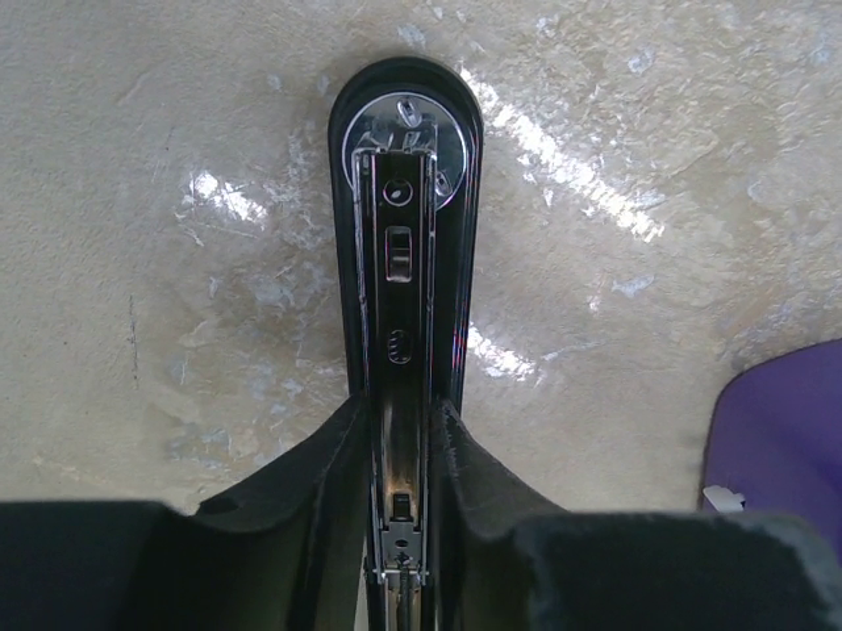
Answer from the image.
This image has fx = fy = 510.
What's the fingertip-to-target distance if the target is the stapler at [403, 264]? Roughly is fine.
5 cm
